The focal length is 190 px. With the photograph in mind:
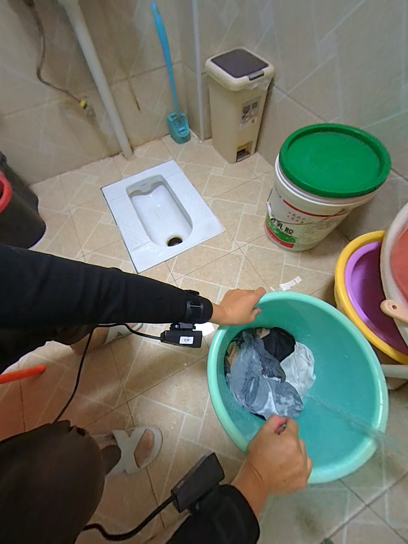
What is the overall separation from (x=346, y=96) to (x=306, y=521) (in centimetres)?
101.0

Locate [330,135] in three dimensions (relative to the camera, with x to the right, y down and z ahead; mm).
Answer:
(371, -401, 570)

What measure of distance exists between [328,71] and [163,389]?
1.112 meters

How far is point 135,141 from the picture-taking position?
1.083 m

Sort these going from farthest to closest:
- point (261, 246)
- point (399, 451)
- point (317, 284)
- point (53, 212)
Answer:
point (53, 212) > point (261, 246) > point (317, 284) > point (399, 451)

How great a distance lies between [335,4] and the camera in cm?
49.8

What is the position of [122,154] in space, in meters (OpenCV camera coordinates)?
(-0.458, -0.664, 1.096)

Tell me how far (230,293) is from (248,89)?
824mm

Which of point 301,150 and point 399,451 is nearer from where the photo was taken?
point 399,451

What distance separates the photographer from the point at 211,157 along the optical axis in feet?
3.418

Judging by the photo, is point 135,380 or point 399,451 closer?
point 399,451

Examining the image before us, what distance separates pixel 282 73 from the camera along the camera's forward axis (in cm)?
73.4

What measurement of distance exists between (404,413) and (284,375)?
238 mm

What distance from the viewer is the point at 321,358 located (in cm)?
50.4

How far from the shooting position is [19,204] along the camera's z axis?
0.840 m

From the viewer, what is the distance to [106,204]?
0.954 metres

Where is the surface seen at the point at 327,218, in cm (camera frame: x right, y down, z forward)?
(35.7, -15.6, 56.2)

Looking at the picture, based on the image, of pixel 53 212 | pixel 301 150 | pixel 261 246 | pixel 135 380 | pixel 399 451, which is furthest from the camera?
pixel 53 212

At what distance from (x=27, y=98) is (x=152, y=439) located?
4.233ft

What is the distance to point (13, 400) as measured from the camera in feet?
2.018

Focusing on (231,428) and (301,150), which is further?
(301,150)

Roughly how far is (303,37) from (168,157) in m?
0.720

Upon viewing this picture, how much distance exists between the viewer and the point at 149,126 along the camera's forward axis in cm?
109.5
